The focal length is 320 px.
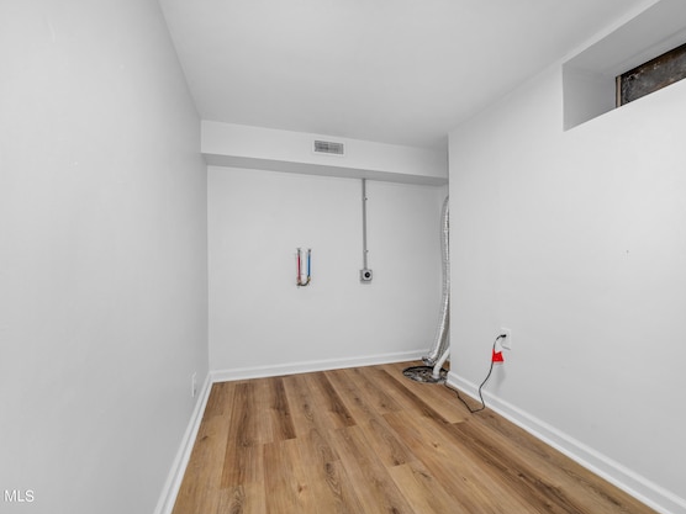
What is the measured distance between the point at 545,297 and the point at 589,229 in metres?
0.50

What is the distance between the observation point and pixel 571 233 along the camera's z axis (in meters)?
1.80

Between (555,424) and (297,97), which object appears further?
(297,97)

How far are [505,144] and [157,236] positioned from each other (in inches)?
91.6

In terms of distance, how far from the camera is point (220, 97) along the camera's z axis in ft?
8.07

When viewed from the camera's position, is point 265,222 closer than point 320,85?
No

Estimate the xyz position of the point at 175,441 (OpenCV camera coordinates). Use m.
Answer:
(-0.88, 0.98, 1.76)

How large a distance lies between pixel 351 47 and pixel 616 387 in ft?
7.71

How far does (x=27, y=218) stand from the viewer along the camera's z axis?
633mm

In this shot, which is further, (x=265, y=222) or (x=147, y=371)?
(x=265, y=222)

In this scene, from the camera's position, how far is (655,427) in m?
1.40

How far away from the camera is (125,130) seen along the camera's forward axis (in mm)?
1116

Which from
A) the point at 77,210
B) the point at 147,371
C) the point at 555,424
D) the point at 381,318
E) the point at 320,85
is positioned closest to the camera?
the point at 77,210

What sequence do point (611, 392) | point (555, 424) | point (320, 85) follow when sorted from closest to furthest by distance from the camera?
point (611, 392) → point (555, 424) → point (320, 85)

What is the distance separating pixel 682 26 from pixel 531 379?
211 cm

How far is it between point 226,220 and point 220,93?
1.21 metres

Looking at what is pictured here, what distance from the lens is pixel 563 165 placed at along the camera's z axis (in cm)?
185

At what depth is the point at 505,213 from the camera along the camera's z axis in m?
2.30

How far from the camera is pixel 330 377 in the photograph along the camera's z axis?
317cm

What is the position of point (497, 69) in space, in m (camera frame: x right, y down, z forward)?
(1.01, -1.22, 1.99)

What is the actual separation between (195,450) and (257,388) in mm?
955

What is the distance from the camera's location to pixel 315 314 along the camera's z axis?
3.44 metres

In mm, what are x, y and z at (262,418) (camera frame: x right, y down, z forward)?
(-585, 1193, 2392)
